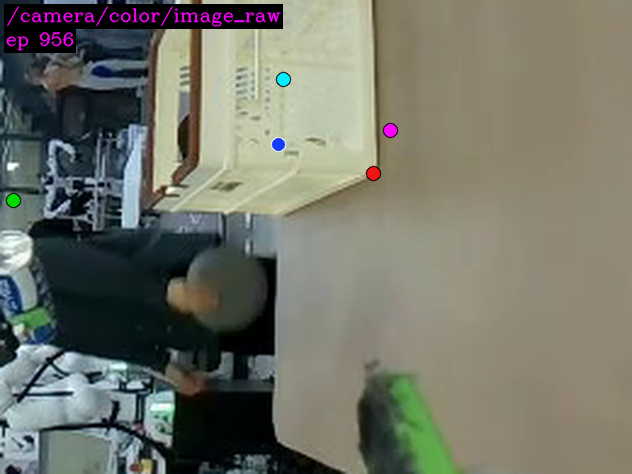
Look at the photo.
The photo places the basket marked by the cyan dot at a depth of 36.2 inches.
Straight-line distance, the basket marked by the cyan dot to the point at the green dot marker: 168.7 inches.
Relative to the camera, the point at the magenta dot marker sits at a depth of 36.0 inches.
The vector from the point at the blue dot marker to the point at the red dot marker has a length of 4.5 inches.
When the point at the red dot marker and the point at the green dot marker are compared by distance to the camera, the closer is the point at the red dot marker.
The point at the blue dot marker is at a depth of 36.0 inches.
